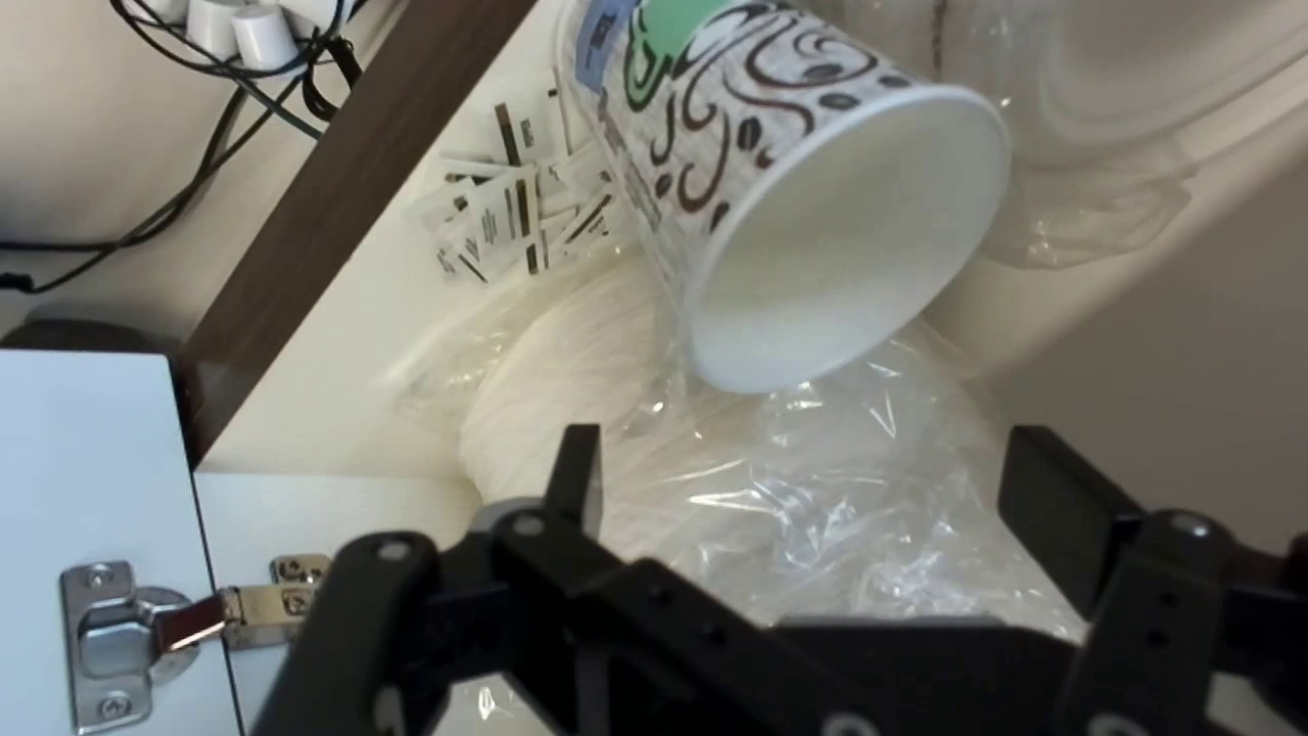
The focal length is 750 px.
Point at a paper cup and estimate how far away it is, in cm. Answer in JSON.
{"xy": [810, 167], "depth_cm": 14.6}
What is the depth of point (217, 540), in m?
0.286
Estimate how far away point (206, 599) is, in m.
0.256
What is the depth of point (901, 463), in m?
0.243
